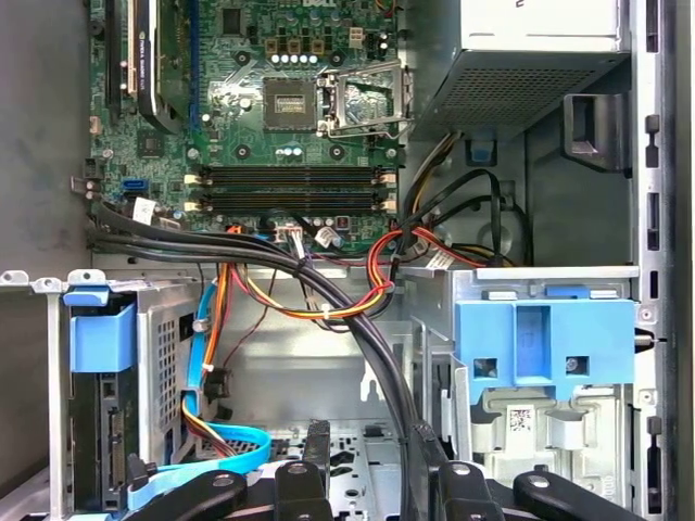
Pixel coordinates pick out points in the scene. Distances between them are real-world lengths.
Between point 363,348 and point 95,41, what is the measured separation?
31.9cm

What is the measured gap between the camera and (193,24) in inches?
13.02

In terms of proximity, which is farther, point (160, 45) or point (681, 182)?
point (160, 45)

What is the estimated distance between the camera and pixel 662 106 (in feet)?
0.643

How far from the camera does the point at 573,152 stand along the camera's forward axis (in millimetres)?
207

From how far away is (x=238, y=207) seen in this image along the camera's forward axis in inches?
13.16

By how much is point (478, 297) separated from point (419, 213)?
0.462 ft

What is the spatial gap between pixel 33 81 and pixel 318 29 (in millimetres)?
205

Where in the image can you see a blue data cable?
(256, 457)

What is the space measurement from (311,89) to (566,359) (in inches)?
10.47

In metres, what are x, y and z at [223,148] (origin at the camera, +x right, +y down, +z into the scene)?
(-0.098, -0.093, 0.338)

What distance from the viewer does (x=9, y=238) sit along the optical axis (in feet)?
0.842

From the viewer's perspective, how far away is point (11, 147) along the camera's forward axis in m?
0.258

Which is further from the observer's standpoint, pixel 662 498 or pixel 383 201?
pixel 383 201

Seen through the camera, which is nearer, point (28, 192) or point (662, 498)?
point (662, 498)

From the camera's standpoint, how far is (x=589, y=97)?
206 millimetres

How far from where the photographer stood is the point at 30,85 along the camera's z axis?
0.275m

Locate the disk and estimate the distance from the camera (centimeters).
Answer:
(104, 427), 20.2 centimeters

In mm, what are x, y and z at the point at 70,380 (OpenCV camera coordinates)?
(-132, 55, 202)
